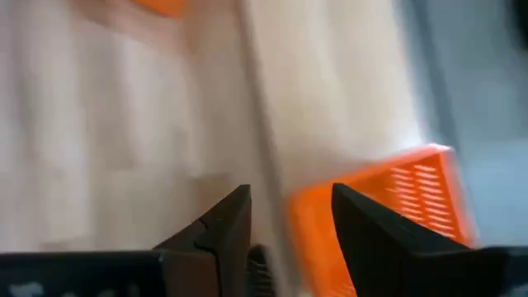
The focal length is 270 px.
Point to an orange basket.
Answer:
(386, 187)

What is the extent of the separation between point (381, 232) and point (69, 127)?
25.3 centimetres

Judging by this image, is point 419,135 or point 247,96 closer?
point 247,96

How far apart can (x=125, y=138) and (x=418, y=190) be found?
0.29 meters

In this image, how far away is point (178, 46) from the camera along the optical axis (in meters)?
0.26

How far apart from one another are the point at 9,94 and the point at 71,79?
44 millimetres

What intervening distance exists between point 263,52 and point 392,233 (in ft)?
0.86

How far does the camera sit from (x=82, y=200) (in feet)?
0.72

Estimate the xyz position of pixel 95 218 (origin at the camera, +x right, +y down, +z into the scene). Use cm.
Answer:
(-14.5, 5.8, 22.3)

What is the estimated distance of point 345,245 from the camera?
90 millimetres

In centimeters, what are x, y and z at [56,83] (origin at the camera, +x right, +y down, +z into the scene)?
(-17.8, -5.5, 22.3)

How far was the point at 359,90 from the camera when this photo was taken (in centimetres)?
32.3

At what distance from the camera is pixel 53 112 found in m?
0.22

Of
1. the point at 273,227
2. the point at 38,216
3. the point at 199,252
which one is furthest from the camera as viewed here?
the point at 273,227

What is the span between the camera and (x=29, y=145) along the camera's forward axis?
21.2 centimetres

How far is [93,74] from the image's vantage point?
233 millimetres

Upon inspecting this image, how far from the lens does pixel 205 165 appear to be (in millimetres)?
259

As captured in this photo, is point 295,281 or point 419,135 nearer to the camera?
point 295,281
